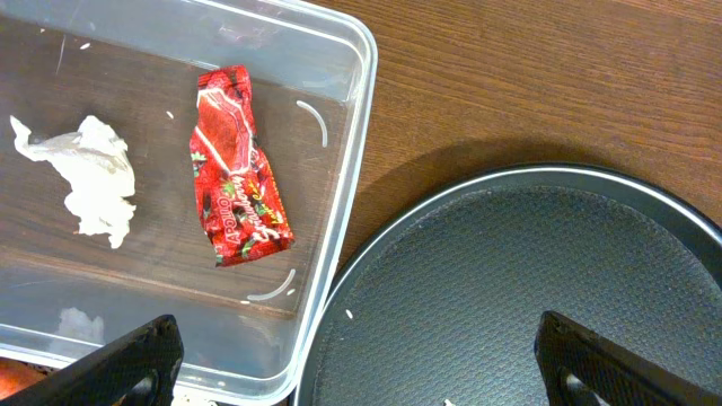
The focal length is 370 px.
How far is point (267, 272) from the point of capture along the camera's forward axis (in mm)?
264

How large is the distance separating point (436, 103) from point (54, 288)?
30.6 cm

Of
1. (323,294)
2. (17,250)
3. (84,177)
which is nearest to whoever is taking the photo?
(323,294)

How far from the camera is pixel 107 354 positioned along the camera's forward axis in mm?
71

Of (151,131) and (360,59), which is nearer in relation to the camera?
(360,59)

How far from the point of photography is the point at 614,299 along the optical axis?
0.274 metres

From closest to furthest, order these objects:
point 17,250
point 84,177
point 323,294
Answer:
point 323,294 → point 84,177 → point 17,250

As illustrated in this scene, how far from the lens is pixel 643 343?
0.899 ft

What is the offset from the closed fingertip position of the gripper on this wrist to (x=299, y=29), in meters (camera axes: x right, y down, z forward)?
(-0.030, -0.119, 0.083)

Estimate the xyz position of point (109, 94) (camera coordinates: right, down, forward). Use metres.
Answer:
(-0.181, -0.079, 0.261)

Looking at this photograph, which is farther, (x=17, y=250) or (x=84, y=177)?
(x=17, y=250)

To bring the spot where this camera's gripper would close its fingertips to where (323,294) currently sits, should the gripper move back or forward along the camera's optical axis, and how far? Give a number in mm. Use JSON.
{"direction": "forward", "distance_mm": 76}

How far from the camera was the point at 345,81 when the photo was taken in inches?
10.13

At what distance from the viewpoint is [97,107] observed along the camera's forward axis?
0.854 ft

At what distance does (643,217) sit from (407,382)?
0.217m

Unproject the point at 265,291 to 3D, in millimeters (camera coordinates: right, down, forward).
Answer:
(-69, 63, 264)

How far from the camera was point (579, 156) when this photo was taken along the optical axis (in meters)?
0.280

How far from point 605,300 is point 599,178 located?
3.65 inches

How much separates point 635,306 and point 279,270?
0.269 meters

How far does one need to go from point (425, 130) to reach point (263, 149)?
0.396 ft

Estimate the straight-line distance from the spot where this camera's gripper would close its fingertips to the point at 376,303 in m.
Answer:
0.174

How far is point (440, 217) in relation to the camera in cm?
26.8

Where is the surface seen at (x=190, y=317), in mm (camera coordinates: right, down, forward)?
(-124, 82, 262)

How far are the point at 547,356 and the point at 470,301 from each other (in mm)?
184

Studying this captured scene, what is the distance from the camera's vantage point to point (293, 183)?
0.266 meters

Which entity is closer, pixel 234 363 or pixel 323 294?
pixel 323 294

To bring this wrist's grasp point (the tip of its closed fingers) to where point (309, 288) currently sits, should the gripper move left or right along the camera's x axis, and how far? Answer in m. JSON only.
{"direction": "left", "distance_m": 0.036}
